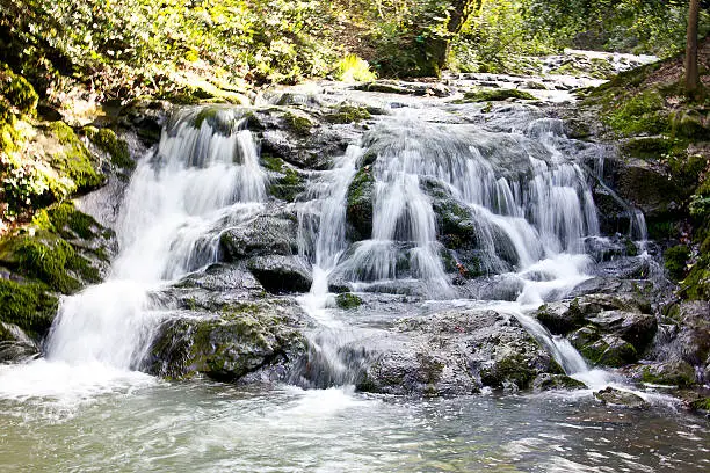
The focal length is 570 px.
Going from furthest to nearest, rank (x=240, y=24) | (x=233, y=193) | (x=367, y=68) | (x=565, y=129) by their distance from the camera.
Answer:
1. (x=367, y=68)
2. (x=240, y=24)
3. (x=565, y=129)
4. (x=233, y=193)

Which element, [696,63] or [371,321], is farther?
[696,63]

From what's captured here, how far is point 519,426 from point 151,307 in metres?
4.28

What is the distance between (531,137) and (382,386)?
24.3ft

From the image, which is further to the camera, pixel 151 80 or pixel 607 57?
pixel 607 57

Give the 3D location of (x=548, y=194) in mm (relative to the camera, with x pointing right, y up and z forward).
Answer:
(3192, 700, 9359)

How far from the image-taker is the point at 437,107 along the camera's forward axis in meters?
13.1

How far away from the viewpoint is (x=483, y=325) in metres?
5.94

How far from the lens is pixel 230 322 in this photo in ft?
19.2

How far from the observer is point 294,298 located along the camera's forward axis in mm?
7137

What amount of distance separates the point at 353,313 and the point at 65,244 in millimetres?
4013

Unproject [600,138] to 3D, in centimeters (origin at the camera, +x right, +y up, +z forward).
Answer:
(451, 180, 1041)

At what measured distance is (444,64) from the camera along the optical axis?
1909 cm

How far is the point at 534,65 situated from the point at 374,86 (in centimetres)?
1047

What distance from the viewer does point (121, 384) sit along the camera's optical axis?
17.1 feet

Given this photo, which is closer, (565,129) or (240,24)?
(565,129)

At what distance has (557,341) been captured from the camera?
5996mm

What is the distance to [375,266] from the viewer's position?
25.8 feet

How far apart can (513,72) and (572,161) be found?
12496 millimetres

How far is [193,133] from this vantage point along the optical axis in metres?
9.96

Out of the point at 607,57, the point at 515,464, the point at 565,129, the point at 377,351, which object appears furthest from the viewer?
the point at 607,57

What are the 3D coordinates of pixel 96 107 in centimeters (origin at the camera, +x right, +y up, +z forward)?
(-455, 228, 998)

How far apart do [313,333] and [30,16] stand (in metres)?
7.16
